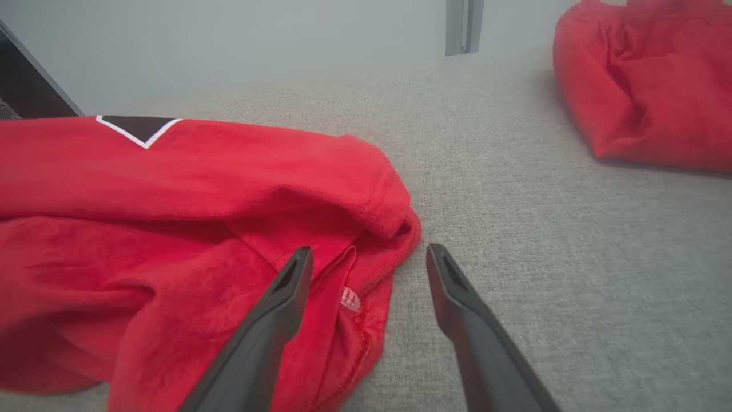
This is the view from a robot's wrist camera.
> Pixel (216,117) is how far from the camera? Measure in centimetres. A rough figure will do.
It's roughly 29 centimetres from the lens.
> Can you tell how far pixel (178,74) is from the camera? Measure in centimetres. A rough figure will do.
It's roughly 64 centimetres from the lens.
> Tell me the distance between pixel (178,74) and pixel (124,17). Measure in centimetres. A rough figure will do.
Straight line: 13 centimetres.
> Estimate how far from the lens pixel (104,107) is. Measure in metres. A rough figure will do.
Around 0.71 metres.
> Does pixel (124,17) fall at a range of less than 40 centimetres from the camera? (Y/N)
N
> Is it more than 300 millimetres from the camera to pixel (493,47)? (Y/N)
Y
